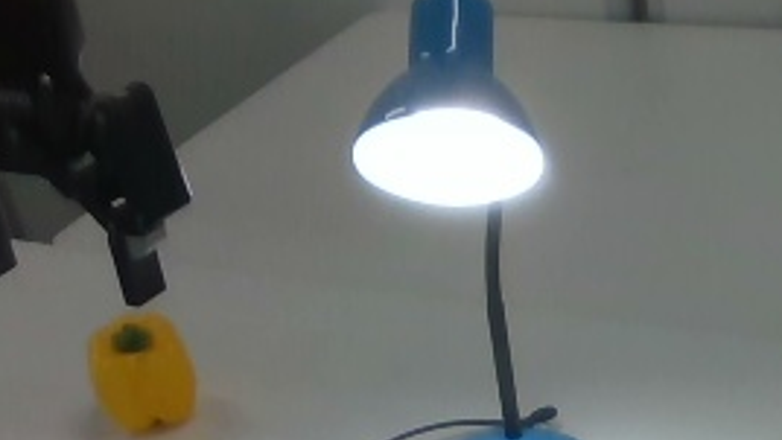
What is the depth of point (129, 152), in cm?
76.7
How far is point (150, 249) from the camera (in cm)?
80.9
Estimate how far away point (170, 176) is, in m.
0.79
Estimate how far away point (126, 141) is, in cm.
76.6
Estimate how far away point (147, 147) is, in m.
0.78
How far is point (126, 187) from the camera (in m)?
0.78
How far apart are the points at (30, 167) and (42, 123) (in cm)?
2.7
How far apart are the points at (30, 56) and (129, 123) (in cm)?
4.9
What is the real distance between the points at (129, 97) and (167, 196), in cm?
4.8
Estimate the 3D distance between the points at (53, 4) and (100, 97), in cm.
4.3
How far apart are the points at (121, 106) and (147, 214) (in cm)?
4.8
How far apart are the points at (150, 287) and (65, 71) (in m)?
0.10
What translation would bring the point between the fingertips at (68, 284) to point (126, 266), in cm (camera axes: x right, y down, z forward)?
3.9, -0.5, -3.8
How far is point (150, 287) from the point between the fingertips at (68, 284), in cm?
5.7
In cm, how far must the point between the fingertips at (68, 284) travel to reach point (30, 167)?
6.8
